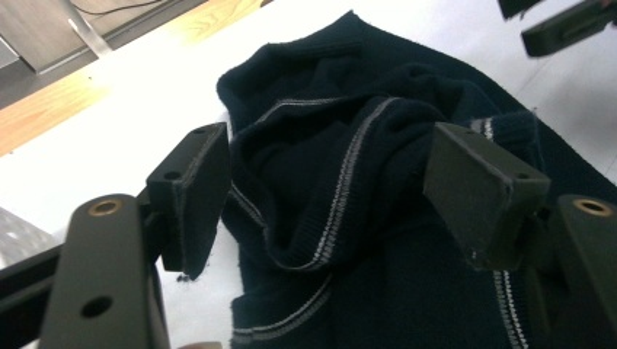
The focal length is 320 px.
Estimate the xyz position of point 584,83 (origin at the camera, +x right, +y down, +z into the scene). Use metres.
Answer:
(0.273, -0.090, 0.310)

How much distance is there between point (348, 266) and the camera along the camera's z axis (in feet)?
0.61

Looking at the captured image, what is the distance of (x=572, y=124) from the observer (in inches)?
11.23

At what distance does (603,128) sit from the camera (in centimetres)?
28.1

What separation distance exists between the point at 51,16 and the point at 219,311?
1963mm

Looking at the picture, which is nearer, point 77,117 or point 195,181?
point 195,181

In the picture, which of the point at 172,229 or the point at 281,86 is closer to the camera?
the point at 172,229

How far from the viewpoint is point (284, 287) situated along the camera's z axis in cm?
18.4

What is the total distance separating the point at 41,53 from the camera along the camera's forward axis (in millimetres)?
1375

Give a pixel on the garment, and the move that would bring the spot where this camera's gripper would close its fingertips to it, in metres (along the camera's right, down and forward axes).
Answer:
(328, 71), offset (0.014, -0.094, 0.195)

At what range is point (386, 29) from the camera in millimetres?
365

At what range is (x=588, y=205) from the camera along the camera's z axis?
0.240 feet

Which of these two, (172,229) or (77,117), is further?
(77,117)

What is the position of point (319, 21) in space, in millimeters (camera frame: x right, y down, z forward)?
(13, -185, 378)

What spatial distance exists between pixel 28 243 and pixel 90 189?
7.8 cm

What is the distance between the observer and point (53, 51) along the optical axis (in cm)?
138.2

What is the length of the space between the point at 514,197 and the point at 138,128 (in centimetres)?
31.3

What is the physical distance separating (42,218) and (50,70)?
4.750 ft
